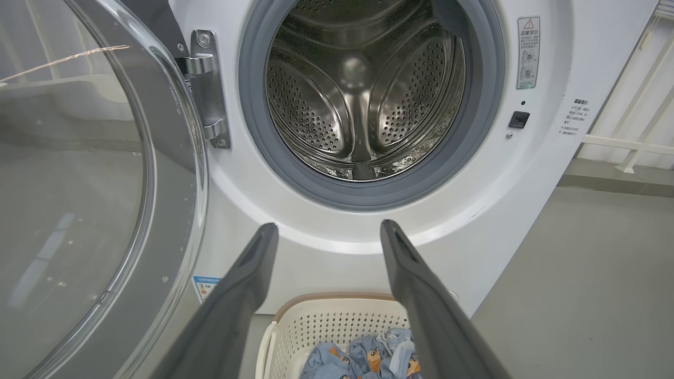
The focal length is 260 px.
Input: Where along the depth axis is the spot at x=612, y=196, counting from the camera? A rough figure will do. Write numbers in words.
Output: One hundred fifteen centimetres.
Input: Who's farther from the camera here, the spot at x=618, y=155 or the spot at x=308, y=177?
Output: The spot at x=618, y=155.
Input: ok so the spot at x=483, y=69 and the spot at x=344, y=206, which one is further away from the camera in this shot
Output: The spot at x=344, y=206.
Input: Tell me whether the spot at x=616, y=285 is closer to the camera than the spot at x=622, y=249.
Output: Yes.
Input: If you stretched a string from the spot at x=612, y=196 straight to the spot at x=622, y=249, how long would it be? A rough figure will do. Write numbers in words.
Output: Forty-eight centimetres.
